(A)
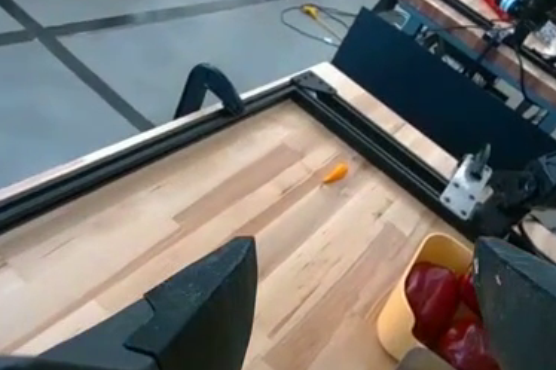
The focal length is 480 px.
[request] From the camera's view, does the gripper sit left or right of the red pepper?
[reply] left
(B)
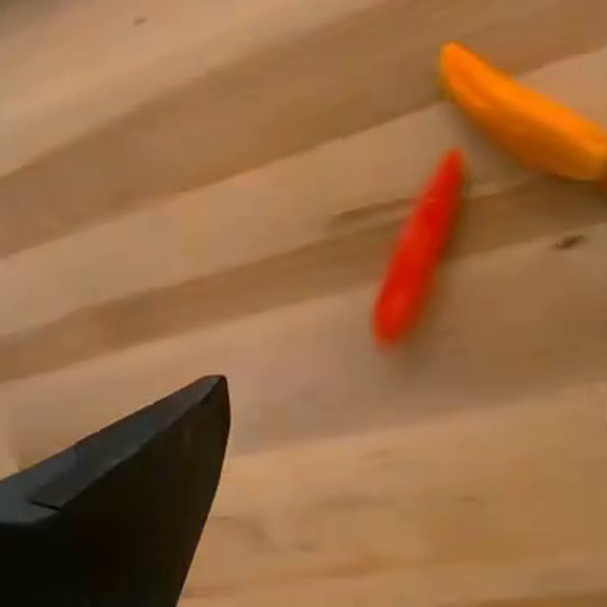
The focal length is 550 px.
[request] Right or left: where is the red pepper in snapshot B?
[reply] right
